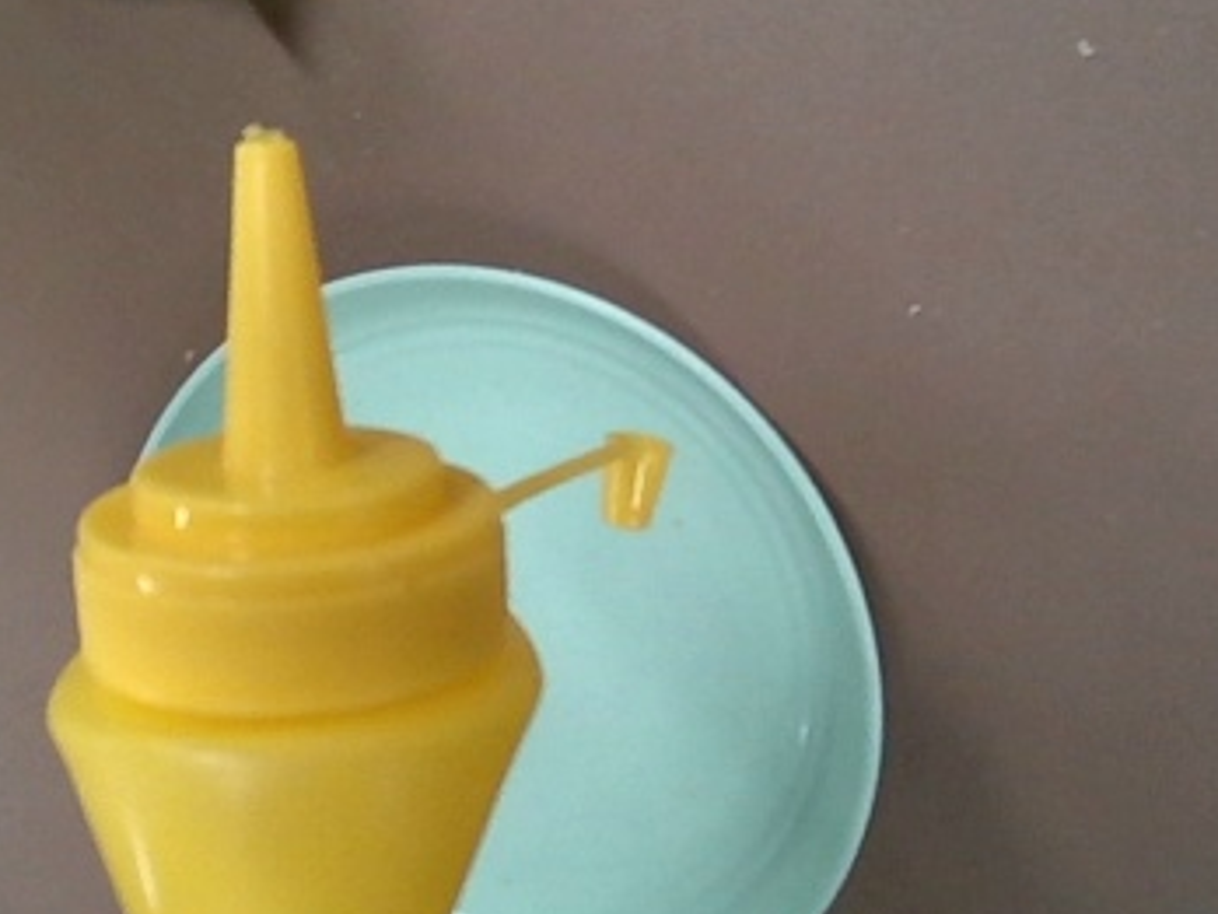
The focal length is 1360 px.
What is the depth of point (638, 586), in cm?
32.5
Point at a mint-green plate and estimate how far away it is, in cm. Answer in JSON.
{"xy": [684, 807], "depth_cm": 33.0}
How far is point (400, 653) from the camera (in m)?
0.11
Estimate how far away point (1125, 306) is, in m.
0.28
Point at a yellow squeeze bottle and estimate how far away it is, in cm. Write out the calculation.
Pixel: (295, 702)
Edge pixels: (81, 650), (491, 803)
Size in the image = sqrt((491 - 81)^2 + (803 - 650)^2) = 438 px
Actual size ≈ 3.7 cm
Depth = focal length * actual size / size in the image = 1360 * 3.7 / 438 = 11.5 cm
